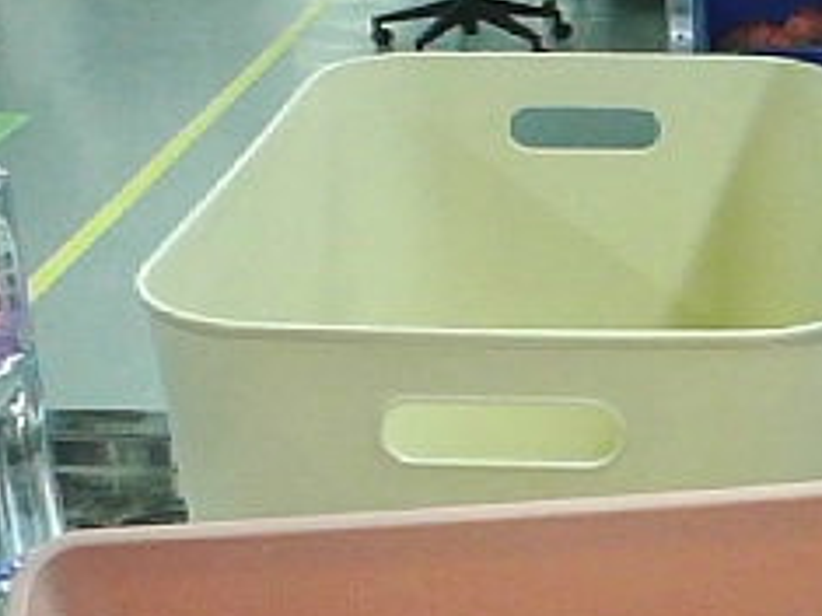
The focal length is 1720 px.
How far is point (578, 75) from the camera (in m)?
0.862
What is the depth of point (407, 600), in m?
0.424
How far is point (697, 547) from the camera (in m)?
0.411
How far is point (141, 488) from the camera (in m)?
0.951
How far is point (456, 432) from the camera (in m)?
0.941
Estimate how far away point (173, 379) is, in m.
0.565
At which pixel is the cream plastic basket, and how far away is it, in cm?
(365, 281), 88.1 cm
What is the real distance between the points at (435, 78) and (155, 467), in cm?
27.2
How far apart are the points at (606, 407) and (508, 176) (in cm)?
36.7
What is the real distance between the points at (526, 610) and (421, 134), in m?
0.499
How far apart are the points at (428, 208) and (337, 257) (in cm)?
6.1
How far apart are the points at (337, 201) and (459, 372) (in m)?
0.344
